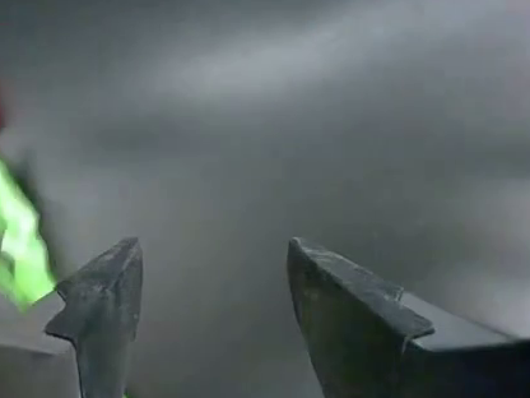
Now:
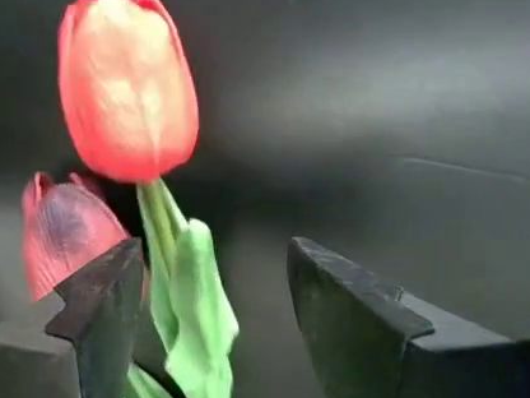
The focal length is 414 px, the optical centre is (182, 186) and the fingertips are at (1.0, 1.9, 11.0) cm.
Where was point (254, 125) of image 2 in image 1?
[56, 113]
